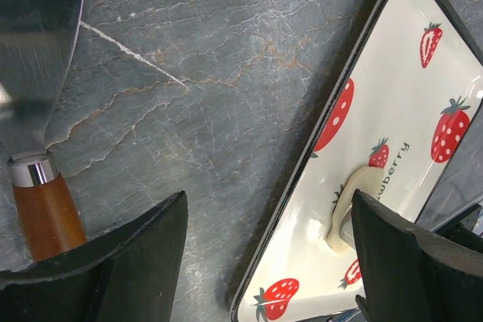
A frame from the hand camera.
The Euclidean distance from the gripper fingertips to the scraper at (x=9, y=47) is 13 cm.
